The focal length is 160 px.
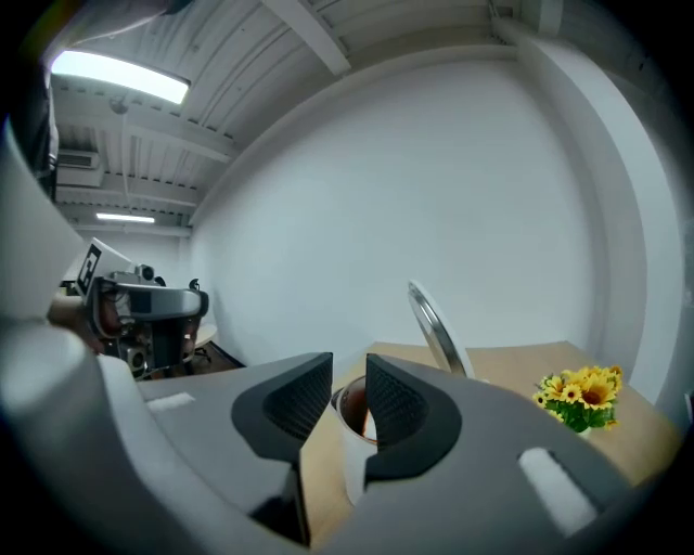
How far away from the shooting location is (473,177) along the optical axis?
55.8 centimetres

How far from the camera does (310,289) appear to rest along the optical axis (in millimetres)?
1038

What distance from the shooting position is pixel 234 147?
136.9cm

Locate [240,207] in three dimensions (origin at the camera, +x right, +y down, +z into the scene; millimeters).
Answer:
(-1117, -700, 1426)

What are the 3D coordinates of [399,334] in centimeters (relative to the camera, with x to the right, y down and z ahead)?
(25.4, 29.6, 78.0)

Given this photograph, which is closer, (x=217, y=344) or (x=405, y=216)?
(x=405, y=216)

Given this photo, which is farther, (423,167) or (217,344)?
(217,344)

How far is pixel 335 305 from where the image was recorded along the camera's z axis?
955 millimetres

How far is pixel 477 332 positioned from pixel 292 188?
4.615 feet

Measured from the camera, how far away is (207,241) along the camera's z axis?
1933mm

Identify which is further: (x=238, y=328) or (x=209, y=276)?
(x=209, y=276)

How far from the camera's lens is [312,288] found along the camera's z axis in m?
1.030

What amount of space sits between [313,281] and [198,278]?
264.6 cm

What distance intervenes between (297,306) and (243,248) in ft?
2.853

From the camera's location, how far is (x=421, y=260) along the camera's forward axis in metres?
0.712

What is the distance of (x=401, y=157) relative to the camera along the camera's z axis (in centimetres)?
70.7

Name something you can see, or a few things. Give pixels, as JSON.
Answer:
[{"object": "teapot", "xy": [350, 428]}]

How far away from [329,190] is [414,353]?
100.7cm
